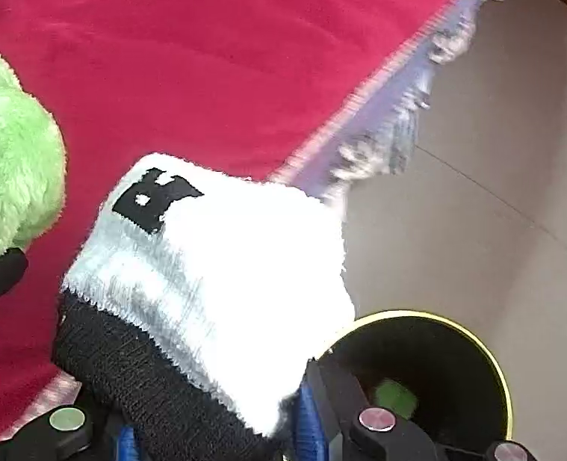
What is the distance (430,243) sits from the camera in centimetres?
76.7

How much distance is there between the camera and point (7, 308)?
0.184 metres

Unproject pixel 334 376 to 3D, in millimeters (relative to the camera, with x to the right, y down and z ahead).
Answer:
(11, 29, 89)

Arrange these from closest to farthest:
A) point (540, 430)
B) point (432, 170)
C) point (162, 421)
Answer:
point (162, 421)
point (540, 430)
point (432, 170)

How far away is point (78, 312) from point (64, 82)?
19.5cm

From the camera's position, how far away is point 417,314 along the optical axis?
0.450m

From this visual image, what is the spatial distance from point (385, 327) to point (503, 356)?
0.355 m

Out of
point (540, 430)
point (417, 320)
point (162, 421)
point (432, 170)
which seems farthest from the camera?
point (432, 170)

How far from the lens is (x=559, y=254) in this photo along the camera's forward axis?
0.769 meters

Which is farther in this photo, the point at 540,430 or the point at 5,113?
the point at 540,430

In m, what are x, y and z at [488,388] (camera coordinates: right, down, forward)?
(0.226, 0.167, 0.439)

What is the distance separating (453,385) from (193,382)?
509 mm

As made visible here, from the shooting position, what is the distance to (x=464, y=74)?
0.929 m

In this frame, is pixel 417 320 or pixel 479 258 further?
pixel 479 258

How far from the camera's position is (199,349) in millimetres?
80

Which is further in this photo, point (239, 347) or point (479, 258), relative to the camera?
point (479, 258)

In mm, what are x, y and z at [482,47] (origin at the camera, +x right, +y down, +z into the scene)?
(495, -432, 973)

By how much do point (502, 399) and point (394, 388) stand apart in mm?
186

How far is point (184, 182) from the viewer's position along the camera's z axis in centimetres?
9.4

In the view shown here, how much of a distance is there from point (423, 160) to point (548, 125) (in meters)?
0.356

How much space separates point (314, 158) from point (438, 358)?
349 millimetres

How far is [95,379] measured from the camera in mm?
82

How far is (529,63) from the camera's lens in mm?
965
